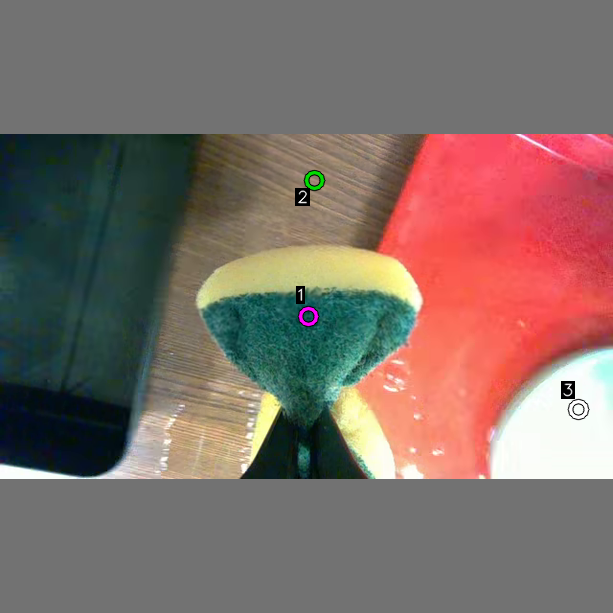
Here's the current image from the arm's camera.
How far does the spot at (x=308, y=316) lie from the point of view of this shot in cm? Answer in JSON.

{"value_cm": 7.0}

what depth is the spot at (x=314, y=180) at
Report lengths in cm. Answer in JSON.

{"value_cm": 20.7}

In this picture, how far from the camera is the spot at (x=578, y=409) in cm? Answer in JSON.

{"value_cm": 25.8}

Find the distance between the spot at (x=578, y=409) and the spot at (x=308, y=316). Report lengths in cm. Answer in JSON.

{"value_cm": 30.7}

